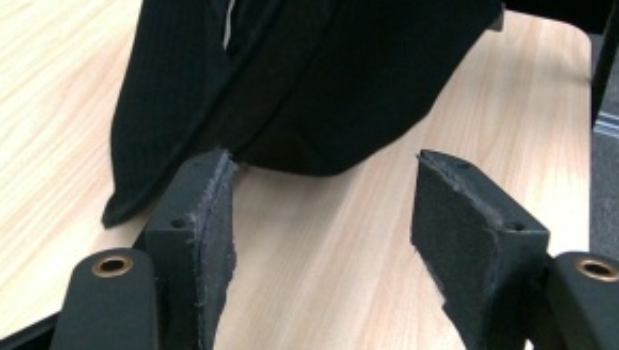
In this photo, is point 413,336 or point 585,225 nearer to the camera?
point 413,336

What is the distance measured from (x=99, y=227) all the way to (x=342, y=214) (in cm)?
14.4

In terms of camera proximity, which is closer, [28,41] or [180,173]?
[180,173]

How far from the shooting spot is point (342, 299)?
0.813ft

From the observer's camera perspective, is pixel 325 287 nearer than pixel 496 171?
Yes

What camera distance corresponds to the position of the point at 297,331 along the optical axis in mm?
235

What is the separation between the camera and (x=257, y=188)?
291 mm

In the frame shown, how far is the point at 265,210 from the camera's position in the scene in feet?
0.92

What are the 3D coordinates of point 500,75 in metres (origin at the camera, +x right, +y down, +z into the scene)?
(0.152, -0.079, 0.374)

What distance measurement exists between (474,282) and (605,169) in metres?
1.37

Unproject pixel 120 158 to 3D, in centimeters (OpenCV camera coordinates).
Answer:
(-11.2, -1.0, 26.8)

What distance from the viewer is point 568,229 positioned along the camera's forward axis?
0.28 metres

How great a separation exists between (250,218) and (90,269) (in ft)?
0.69

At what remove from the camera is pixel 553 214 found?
29.1cm

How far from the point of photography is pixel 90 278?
65mm

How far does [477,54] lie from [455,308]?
1.132 feet

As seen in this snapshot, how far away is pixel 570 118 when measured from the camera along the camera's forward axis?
346 mm

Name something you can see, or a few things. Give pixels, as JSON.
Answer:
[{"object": "hat", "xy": [302, 30]}]
